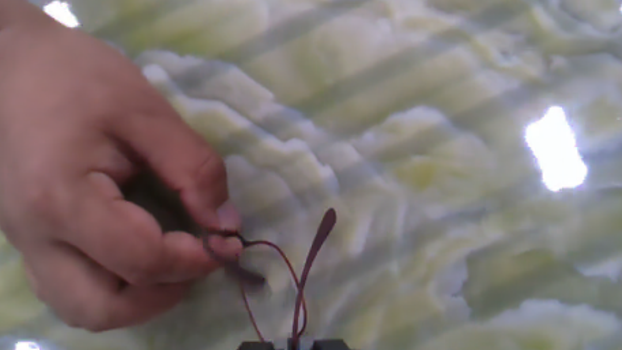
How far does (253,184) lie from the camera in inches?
11.83

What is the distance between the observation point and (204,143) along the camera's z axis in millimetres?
255

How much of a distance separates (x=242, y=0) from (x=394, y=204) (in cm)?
12.7

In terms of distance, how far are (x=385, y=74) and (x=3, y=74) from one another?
168 millimetres

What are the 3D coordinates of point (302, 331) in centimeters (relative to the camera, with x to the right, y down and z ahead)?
(-0.4, 7.4, 29.0)

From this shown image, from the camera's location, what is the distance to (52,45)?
0.242 meters

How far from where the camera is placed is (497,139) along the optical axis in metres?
0.293

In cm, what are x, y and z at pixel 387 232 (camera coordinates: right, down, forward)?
(3.6, 2.7, 29.3)

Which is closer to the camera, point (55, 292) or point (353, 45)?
point (55, 292)

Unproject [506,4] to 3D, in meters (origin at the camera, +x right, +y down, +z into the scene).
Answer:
(0.094, -0.082, 0.299)

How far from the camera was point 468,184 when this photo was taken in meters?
0.292

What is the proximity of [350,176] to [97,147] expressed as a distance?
0.119m

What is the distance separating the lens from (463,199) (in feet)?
0.955

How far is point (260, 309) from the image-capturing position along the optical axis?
11.57 inches

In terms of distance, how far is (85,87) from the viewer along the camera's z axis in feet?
0.774

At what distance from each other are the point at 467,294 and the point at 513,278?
0.074ft

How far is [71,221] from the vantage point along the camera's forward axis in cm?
22.0

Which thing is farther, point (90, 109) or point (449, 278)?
point (449, 278)

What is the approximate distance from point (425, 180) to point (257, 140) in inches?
3.29

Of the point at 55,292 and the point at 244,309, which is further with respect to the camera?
the point at 244,309
